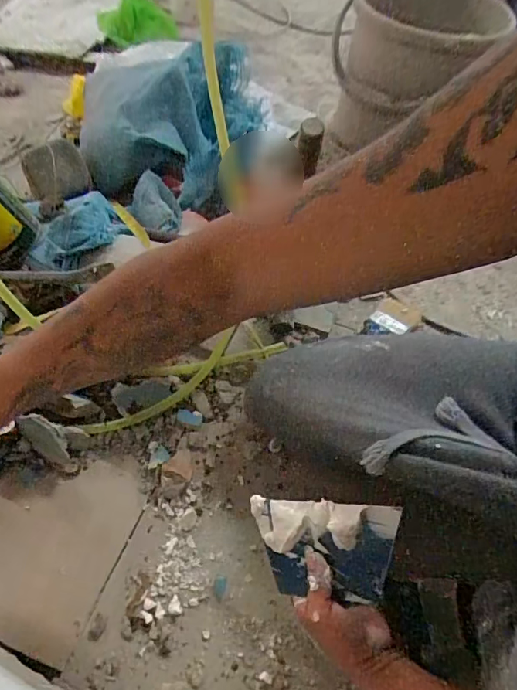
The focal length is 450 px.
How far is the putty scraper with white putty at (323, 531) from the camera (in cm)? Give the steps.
Edge pixels: (250, 511), (398, 527)
Actual size ≈ 14.7 cm
Size in pixels = sqrt((398 - 250)^2 + (527 - 511)^2) = 149 px
Depth = focal length * actual size / size in pixels = 450 * 14.7 / 149 = 44.4 cm
